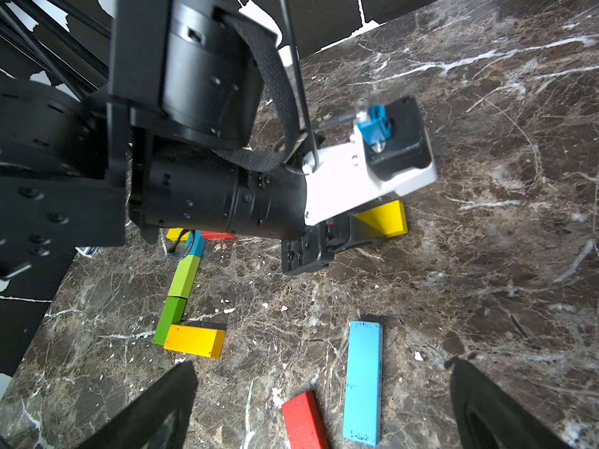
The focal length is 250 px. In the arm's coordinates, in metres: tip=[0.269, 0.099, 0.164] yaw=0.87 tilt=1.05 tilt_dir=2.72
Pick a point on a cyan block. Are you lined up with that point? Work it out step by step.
Cyan block: at (363, 383)
Going straight down, the gripper lands at: (397, 382)
Error right in the image: about -0.026 m
Error up in the image: about -0.001 m
Image right, in the arm's axes = (cos(yaw), sin(yaw)) = (cos(0.87), sin(0.87)) = (0.645, 0.764)
Image up, in the arm's axes = (-sin(yaw), cos(yaw)) = (-0.764, 0.645)
Move = error right * image right + error up * image up = -0.026 * (0.645, 0.764) + (-0.001) * (-0.764, 0.645) = (-0.016, -0.021) m
Target = tip + move = (0.269, 0.099) + (-0.016, -0.021) = (0.253, 0.078) m
Distance to move = sqrt((-0.016)^2 + (-0.021)^2) = 0.026 m
Lined up (within 0.02 m)? 0.026 >= 0.02, so no
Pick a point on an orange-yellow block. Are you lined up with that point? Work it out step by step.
Orange-yellow block: at (193, 340)
Going straight down, the gripper lands at: (397, 382)
Error right in the image: about -0.243 m
Error up in the image: about 0.043 m
Image right, in the arm's axes = (cos(yaw), sin(yaw)) = (cos(0.87), sin(0.87)) = (0.645, 0.764)
Image up, in the arm's axes = (-sin(yaw), cos(yaw)) = (-0.764, 0.645)
Move = error right * image right + error up * image up = -0.243 * (0.645, 0.764) + 0.043 * (-0.764, 0.645) = (-0.190, -0.158) m
Target = tip + move = (0.269, 0.099) + (-0.190, -0.158) = (0.079, -0.059) m
Distance to move = sqrt((-0.190)^2 + (-0.158)^2) = 0.247 m
Lined up (within 0.02 m)? 0.247 >= 0.02, so no
